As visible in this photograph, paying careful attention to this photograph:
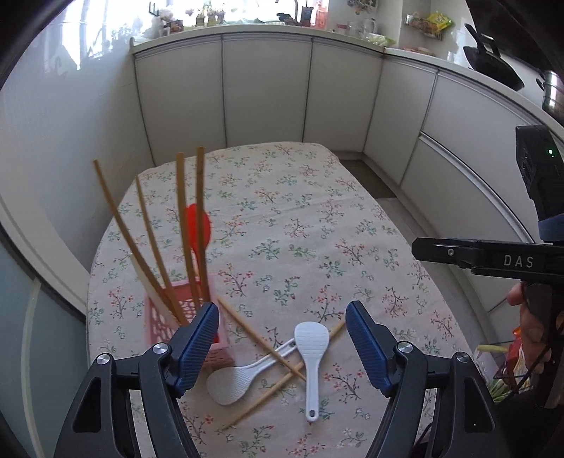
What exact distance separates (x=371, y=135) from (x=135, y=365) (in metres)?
1.365

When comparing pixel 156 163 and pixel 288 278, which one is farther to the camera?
pixel 156 163

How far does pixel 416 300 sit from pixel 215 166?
0.550m

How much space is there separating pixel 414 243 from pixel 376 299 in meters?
0.185

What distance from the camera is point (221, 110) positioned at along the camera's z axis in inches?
33.40

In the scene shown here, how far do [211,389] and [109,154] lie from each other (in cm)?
76.2

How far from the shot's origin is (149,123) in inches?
30.56

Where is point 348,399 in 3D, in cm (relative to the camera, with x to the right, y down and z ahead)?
(8.4, 19.5, 22.0)

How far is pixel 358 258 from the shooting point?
366 mm

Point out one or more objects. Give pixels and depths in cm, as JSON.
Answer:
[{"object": "pink basket", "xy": [166, 317], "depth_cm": 19.9}, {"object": "flowered table", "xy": [317, 211], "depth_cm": 44.0}, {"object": "long wooden sticks", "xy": [183, 229], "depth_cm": 17.8}]

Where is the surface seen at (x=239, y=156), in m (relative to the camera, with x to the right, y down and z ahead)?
(-0.121, -0.252, 0.560)

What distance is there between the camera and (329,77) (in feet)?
2.654

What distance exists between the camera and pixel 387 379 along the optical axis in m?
0.063

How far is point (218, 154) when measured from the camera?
0.564 metres

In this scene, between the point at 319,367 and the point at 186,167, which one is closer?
the point at 319,367

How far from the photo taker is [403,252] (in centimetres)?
37.9

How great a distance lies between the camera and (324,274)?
1.123 ft

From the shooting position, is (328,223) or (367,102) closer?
(328,223)
